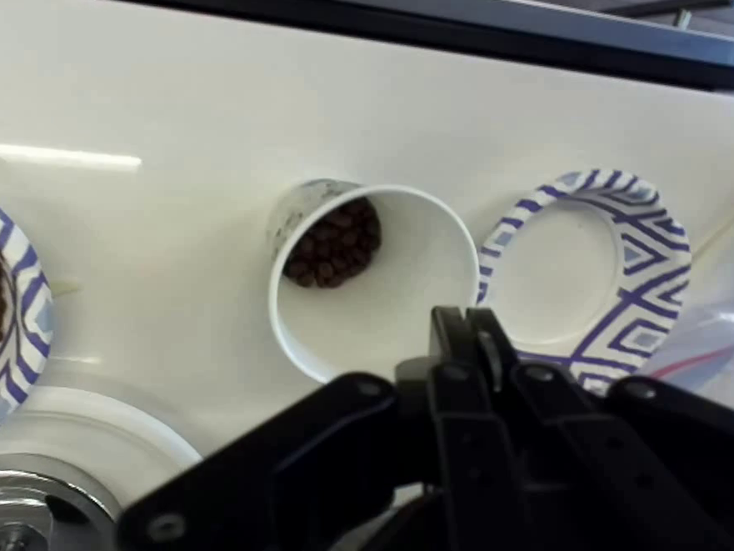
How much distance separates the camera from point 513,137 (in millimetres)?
367

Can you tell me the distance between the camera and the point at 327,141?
1.103 feet

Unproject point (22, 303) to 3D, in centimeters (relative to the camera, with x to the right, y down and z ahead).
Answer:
(-16.0, 1.3, 27.9)

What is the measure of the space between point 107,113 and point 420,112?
0.543 feet

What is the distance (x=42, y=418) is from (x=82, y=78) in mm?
180

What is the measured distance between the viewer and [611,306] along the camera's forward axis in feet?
1.37

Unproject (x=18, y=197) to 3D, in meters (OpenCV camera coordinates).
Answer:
(-0.173, -0.039, 0.300)

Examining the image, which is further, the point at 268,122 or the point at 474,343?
the point at 268,122

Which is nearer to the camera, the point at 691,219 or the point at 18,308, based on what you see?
the point at 18,308

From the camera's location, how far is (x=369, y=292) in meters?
0.34

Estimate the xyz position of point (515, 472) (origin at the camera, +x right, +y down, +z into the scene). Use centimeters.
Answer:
(2.2, 2.9, 9.0)

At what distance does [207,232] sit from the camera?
0.33m

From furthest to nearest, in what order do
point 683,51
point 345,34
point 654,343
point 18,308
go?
point 683,51 → point 654,343 → point 345,34 → point 18,308

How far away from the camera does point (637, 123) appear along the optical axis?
389mm

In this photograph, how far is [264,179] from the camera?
0.33 metres

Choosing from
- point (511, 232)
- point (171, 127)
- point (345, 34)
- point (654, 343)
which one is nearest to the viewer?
point (171, 127)

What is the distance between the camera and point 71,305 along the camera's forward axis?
1.059 feet

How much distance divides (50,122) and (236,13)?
0.12 m

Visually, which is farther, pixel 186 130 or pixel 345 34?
pixel 345 34

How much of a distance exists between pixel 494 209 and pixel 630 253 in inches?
4.02

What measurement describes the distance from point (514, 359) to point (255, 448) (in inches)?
2.53

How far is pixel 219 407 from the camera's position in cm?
36.6

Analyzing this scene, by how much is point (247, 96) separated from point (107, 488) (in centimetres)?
24.2
